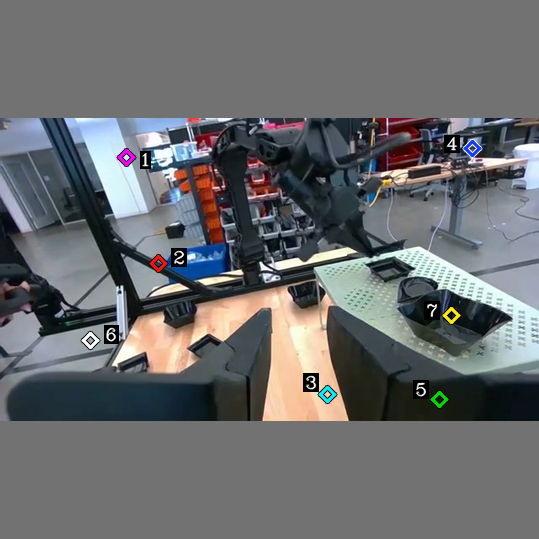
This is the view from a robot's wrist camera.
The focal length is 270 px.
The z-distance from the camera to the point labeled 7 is 0.35 m.
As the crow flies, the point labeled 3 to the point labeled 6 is 2.39 m.
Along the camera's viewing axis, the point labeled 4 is 3.54 m out.
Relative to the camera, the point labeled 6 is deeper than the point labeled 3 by 1.76 m.
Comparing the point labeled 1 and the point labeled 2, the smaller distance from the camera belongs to the point labeled 2.
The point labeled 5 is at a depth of 0.04 m.
